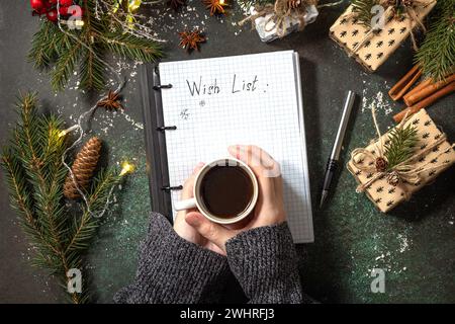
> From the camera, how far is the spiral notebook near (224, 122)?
Around 95.3 centimeters
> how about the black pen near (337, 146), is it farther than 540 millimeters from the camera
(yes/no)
Yes
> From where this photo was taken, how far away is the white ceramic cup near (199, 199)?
Around 86.0 centimeters
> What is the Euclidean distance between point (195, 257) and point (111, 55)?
Around 25.4 centimeters
